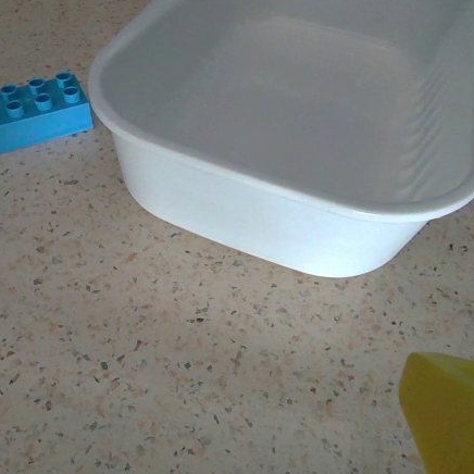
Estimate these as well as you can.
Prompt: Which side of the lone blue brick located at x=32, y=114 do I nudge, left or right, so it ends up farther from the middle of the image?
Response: right

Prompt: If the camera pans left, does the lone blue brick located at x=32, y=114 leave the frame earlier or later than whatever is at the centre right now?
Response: later

